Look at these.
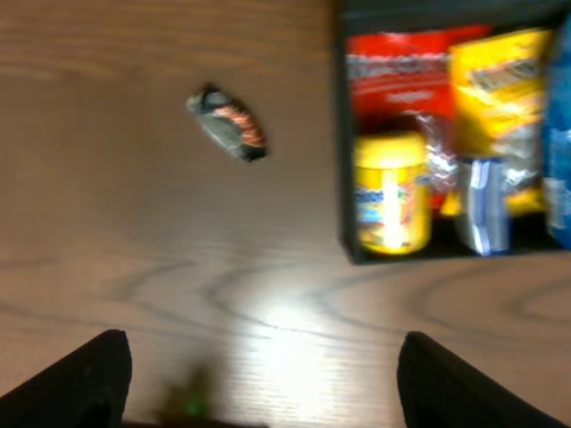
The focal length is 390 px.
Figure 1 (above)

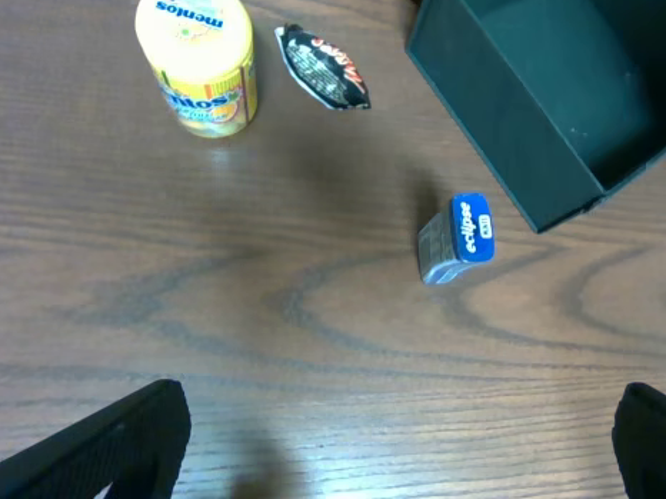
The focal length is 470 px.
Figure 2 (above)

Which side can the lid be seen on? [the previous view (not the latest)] Right.
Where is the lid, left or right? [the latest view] Left.
